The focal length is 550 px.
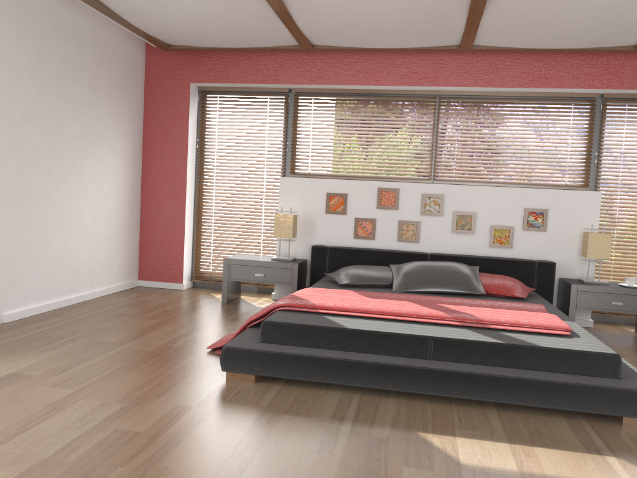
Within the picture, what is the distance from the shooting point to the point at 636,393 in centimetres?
257

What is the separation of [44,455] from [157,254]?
3.82m

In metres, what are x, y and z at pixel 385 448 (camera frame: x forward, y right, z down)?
(2.23, 0.27, 0.85)

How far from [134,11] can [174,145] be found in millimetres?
1595

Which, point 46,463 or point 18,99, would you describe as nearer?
point 46,463

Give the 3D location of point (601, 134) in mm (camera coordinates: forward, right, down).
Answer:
(5073, 2600, -964)

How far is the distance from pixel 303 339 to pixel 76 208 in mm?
2703

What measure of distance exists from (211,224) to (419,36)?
282 centimetres

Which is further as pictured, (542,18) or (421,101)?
(421,101)

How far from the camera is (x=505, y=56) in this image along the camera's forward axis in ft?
16.4

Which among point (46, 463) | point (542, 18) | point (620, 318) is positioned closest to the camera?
point (46, 463)

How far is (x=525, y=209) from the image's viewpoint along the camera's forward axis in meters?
4.93

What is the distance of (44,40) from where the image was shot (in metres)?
4.14

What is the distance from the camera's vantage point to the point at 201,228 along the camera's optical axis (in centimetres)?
581

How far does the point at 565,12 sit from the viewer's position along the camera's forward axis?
370 cm

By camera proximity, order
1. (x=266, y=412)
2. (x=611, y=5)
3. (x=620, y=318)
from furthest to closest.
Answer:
(x=620, y=318), (x=611, y=5), (x=266, y=412)

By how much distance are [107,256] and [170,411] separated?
305 centimetres

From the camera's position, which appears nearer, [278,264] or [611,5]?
[611,5]

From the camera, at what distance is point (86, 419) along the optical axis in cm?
235

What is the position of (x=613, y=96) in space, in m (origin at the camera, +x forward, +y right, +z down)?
(4.99, 2.67, -1.29)

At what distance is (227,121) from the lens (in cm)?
570

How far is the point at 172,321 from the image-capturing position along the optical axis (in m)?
4.25

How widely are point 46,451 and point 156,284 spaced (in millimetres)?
3746
